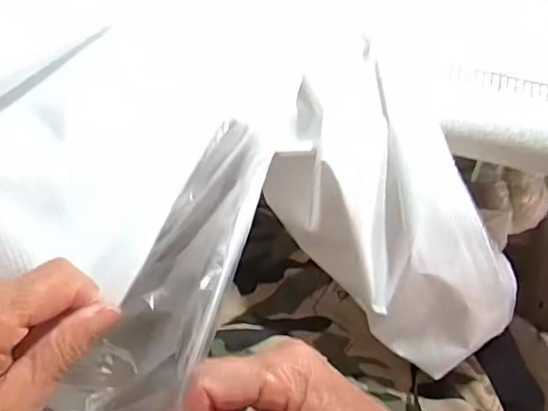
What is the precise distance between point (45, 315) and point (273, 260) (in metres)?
0.28

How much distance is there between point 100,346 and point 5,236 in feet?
0.23

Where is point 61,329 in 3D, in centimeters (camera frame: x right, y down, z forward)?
(-8.9, 5.2, 22.3)

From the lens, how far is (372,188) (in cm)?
32.3

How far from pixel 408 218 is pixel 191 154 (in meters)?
0.13

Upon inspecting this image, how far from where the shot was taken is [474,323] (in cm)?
34.9

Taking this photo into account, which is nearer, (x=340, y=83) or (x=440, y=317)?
(x=340, y=83)

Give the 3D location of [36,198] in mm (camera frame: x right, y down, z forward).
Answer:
(-115, -3, 255)

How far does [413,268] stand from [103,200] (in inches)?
7.13

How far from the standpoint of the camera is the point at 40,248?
25.5cm

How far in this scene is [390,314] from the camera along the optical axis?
353mm

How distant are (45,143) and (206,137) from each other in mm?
81

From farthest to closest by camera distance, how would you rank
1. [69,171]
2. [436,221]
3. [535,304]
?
[535,304] → [436,221] → [69,171]

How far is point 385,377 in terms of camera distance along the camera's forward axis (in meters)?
0.41

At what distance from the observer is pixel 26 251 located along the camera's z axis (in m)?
0.25

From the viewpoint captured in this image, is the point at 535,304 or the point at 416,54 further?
the point at 535,304

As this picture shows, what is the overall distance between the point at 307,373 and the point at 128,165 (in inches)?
5.21

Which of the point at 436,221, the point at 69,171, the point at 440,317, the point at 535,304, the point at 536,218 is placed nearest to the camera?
the point at 69,171

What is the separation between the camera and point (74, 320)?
0.23 metres

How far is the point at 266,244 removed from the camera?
47.4 centimetres

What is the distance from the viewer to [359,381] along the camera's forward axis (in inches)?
15.60

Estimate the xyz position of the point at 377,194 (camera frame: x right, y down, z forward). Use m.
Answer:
(0.061, -0.007, 0.326)

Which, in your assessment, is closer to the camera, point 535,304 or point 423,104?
point 423,104
